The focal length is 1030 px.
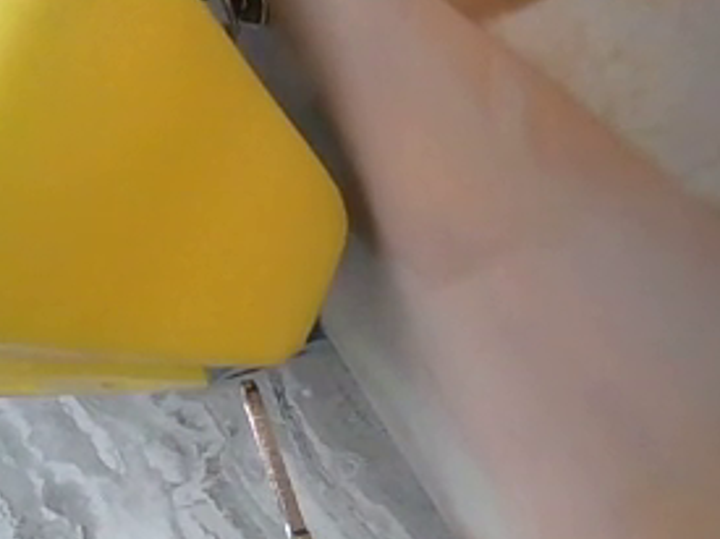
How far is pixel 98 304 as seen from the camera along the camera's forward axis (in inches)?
2.66

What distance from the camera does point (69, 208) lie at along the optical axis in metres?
0.07

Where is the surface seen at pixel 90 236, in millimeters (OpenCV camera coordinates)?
(-18, -2, 66)

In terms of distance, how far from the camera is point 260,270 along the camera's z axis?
0.261ft

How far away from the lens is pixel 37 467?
188 mm

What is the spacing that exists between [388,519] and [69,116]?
119 mm

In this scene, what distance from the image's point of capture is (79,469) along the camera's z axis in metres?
0.19

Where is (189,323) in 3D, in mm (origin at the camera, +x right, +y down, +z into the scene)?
(-12, 4, 74)

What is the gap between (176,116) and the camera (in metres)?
0.07

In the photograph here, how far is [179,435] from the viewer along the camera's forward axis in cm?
18.6

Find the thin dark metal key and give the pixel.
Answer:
(289,501)

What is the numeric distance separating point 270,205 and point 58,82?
0.070ft

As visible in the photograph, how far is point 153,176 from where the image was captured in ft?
0.23

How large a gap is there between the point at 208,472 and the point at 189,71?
0.12 m
